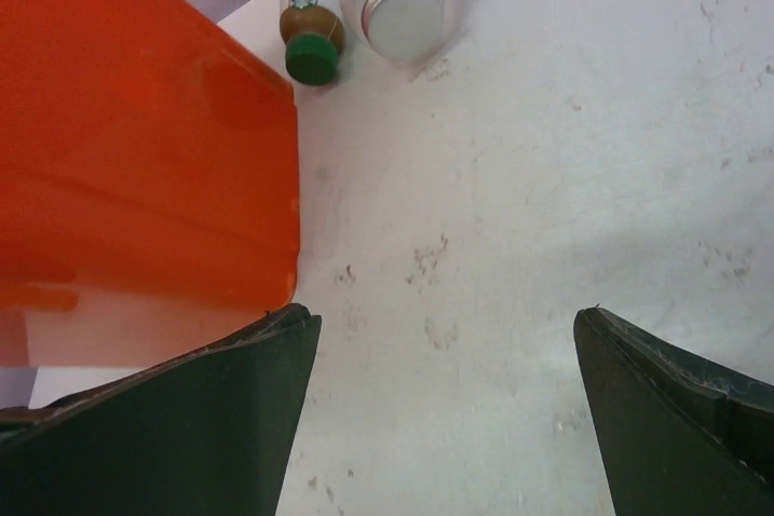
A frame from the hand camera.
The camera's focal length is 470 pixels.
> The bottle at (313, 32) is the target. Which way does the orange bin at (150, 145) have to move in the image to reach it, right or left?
right
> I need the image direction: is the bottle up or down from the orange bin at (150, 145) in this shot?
up
